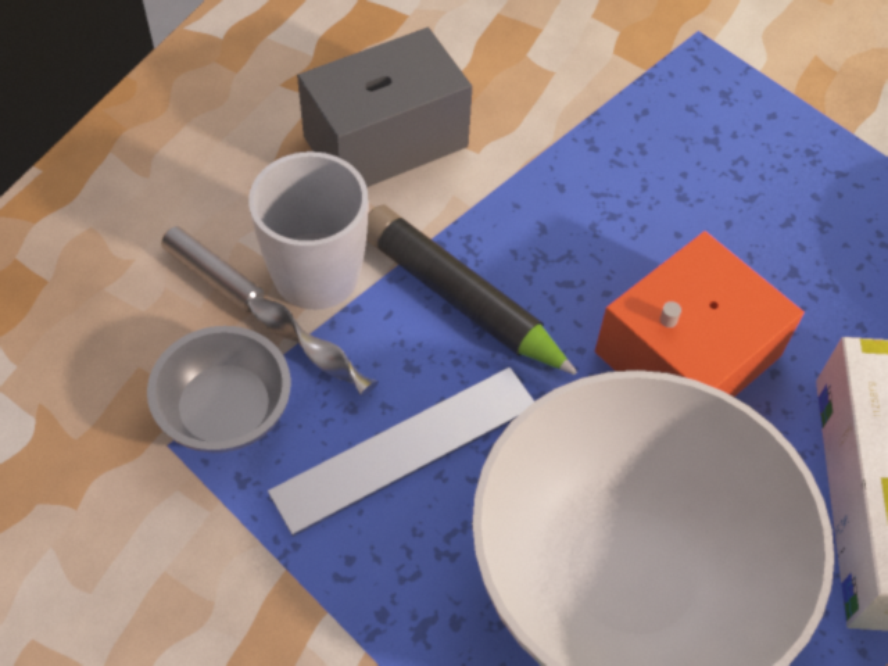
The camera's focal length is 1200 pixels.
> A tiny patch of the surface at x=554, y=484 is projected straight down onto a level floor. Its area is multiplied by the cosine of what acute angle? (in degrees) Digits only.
44
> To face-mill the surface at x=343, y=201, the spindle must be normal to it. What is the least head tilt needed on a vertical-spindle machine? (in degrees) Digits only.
85
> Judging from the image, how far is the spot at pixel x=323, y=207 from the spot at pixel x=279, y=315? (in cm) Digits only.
5.4
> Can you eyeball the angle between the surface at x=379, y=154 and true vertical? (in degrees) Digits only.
0
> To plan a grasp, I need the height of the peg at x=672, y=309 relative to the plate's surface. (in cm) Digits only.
0.8
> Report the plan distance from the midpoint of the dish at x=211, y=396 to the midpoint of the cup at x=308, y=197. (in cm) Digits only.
7.8
